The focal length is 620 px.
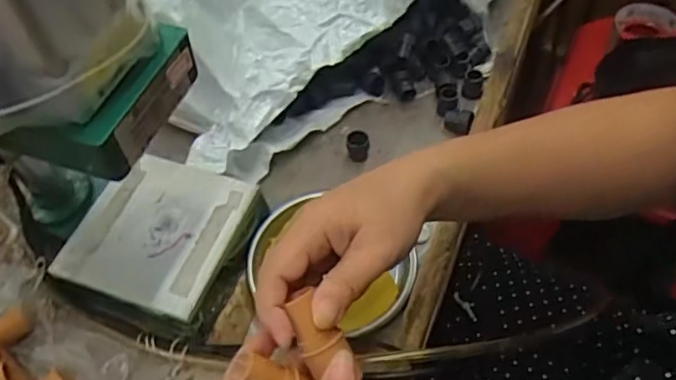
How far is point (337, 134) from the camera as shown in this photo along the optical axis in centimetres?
58.0

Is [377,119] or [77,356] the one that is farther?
[377,119]

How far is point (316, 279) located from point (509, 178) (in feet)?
0.45

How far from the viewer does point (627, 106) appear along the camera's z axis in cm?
41.8

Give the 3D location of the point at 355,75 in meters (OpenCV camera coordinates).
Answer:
(0.016, -0.109, 0.590)

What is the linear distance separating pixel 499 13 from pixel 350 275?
0.40 m

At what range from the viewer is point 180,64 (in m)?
0.36

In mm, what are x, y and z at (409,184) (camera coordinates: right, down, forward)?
(42, -3, 360)

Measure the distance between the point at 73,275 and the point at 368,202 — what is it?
0.25 m

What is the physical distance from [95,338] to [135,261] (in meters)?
0.07

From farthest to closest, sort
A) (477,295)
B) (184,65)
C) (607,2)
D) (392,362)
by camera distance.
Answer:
(607,2) > (477,295) > (392,362) > (184,65)

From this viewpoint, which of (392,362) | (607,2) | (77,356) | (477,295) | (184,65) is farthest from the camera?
(607,2)

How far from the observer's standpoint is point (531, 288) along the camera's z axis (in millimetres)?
561

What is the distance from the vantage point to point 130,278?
453 mm

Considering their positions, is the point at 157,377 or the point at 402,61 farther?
the point at 402,61

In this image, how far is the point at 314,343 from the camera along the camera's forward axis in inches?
12.92

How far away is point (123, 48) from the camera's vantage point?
0.33m

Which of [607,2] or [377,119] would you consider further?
[607,2]

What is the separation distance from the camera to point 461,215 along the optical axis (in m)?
0.40

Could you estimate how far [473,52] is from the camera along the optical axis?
60.1cm

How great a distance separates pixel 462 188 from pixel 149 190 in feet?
0.84

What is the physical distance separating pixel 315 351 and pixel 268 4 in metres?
0.35

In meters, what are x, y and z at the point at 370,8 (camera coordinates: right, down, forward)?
(0.028, -0.159, 0.540)
